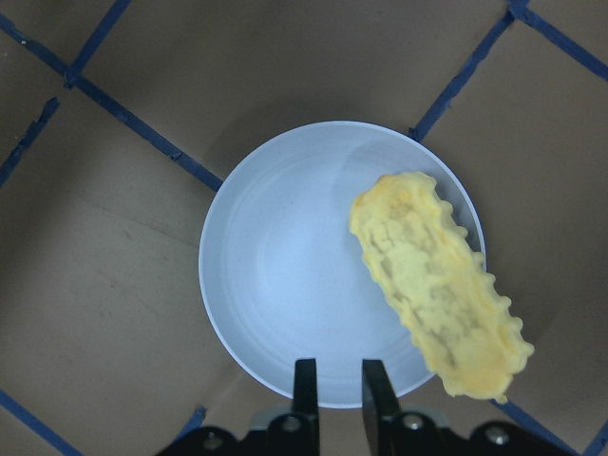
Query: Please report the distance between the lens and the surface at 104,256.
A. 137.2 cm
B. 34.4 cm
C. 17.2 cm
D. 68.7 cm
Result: B
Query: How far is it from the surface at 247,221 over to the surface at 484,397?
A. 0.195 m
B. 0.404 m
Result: A
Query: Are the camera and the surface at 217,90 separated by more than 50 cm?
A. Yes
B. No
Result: B
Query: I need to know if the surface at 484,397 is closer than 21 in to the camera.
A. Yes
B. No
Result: A
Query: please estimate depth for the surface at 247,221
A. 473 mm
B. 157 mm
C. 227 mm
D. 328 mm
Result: D
